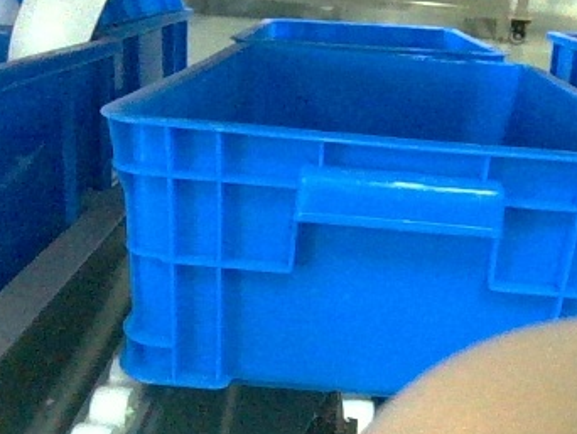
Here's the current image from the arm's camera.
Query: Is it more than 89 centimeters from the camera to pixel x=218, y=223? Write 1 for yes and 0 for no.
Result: 0
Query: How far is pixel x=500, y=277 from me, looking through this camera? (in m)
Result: 0.363 meters
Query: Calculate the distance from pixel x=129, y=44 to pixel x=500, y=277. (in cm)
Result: 60.8 centimeters
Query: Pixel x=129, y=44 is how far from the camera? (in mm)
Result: 832 millimeters
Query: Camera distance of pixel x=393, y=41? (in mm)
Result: 1097 millimeters
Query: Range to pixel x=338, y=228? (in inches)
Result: 14.3 inches
